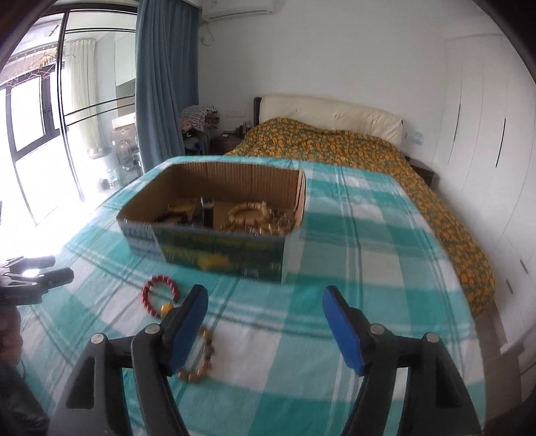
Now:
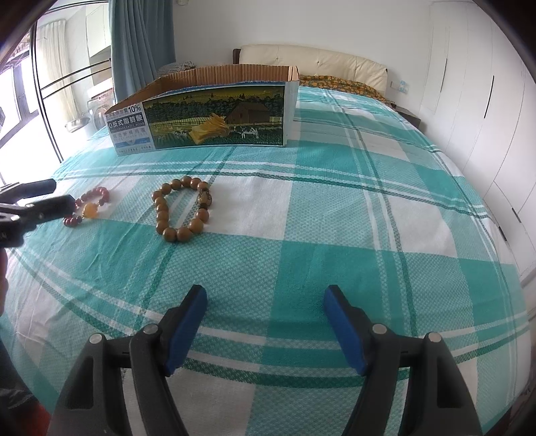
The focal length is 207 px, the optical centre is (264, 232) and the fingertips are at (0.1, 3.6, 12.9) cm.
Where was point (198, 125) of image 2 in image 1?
[204, 258]
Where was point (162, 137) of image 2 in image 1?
[172, 256]
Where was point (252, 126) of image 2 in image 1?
[253, 266]
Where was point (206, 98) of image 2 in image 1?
[210, 239]
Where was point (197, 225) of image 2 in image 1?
[203, 372]
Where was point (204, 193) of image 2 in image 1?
[208, 346]
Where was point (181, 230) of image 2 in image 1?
[192, 375]
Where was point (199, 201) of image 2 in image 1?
[204, 354]
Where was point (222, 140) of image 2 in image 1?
[227, 271]
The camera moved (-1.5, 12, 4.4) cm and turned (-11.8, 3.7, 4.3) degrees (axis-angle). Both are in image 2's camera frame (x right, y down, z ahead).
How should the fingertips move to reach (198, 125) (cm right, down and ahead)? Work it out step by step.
In image 1: (204, 258)
Lens distortion: too large to triangulate
Depth ≈ 22.6 cm
Right of the camera ≈ -8.2 cm
Down from the camera ≈ -13.4 cm
From the fingertips = (right, down, depth) - fingertips = (-8.2, -13.4, 22.6) - (0.1, 3.6, 12.9) = (-8.3, -17.0, 9.7) cm
Would the fingertips close on that exact spot? no
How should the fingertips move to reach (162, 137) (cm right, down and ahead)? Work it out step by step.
In image 1: (172, 256)
Lens distortion: too large to triangulate
Depth ≈ 23.8 cm
Right of the camera ≈ -13.9 cm
Down from the camera ≈ -13.0 cm
From the fingertips = (right, down, depth) - fingertips = (-13.9, -13.0, 23.8) - (0.1, 3.6, 12.9) = (-14.0, -16.6, 10.9) cm
Would the fingertips close on that exact spot? no
